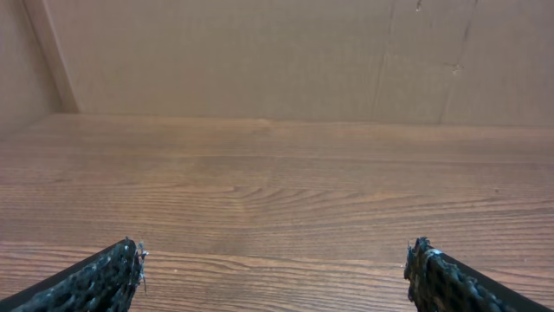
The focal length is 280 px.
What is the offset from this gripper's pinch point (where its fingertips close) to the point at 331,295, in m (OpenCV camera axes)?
(0.052, 0.096, 0.167)

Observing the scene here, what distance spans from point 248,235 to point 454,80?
1.689ft

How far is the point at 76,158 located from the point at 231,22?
367mm

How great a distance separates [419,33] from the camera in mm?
523

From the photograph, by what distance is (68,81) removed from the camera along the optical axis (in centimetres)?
61.4

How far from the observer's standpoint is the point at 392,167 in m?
0.454

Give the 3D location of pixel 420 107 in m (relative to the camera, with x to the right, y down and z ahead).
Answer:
(0.301, -0.103, 0.592)

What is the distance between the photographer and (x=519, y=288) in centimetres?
26.9

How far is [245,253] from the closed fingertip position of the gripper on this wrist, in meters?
0.223

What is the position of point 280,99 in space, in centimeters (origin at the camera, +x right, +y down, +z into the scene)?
(0.5, -12.3, 60.2)

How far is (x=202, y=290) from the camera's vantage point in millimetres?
265

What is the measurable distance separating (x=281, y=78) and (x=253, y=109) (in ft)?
0.305

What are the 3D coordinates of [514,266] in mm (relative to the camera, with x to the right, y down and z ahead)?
(247, 114, 290)

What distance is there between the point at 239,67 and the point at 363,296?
471mm

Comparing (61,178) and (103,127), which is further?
(103,127)

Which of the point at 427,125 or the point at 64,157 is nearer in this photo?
the point at 64,157

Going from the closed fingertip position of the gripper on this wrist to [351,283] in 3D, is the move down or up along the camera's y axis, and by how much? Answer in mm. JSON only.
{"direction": "down", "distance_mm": 90}

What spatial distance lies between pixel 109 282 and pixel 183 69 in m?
0.570

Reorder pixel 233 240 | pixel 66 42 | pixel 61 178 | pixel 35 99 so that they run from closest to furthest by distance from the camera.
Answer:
1. pixel 233 240
2. pixel 61 178
3. pixel 66 42
4. pixel 35 99

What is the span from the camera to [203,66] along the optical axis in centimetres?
57.8

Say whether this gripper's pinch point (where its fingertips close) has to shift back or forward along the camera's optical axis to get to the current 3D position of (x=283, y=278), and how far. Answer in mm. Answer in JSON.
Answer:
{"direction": "forward", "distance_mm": 182}

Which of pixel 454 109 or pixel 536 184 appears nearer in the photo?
pixel 536 184

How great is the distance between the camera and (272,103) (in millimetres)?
608

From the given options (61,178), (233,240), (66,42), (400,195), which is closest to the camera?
(233,240)

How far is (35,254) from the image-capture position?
0.299 m

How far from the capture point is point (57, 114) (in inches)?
25.35

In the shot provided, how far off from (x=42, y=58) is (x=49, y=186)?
363 mm
